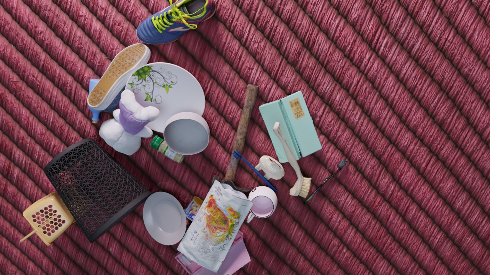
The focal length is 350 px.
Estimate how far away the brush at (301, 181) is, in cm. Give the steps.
Opposite edges: (279, 122), (298, 196)
Physical span across the view ≈ 21.6 cm
Apparent span = √((298 - 279)² + (196 - 122)²) = 76 px
Depth = focal length × physical span / apparent span = 350 × 21.6 / 76 = 99.5 cm
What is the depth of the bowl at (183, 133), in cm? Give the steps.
Opposite edges: (163, 133), (210, 133)
Physical span across the view ≈ 13.6 cm
Apparent span = 210 - 163 = 47 px
Depth = focal length × physical span / apparent span = 350 × 13.6 / 47 = 101.3 cm
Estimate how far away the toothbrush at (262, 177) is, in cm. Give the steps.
Opposite edges: (233, 151), (277, 191)
Physical span across the view ≈ 17.6 cm
Apparent span = √((277 - 233)² + (191 - 151)²) = 59 px
Depth = focal length × physical span / apparent span = 350 × 17.6 / 59 = 104.4 cm
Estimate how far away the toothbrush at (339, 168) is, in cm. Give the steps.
Opposite edges: (345, 160), (305, 203)
Physical span across the view ≈ 17.7 cm
Apparent span = √((345 - 305)² + (203 - 160)²) = 59 px
Depth = focal length × physical span / apparent span = 350 × 17.7 / 59 = 105.0 cm
